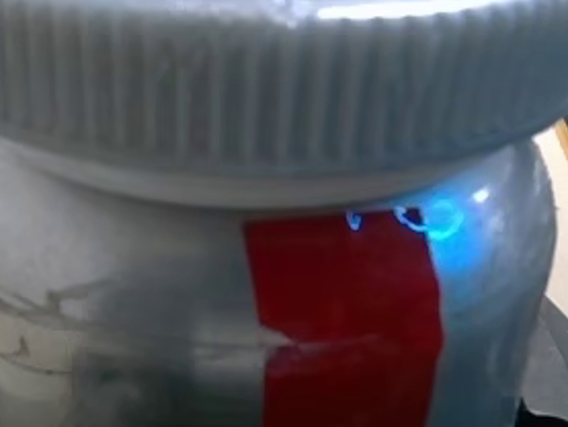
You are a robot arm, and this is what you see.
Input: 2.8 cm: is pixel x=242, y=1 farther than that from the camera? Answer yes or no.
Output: Yes
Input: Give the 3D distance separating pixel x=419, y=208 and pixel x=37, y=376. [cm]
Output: Around 3.6 cm
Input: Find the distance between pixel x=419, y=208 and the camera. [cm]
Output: Around 6.7 cm
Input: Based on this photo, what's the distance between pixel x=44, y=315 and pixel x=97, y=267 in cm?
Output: Around 0.7 cm
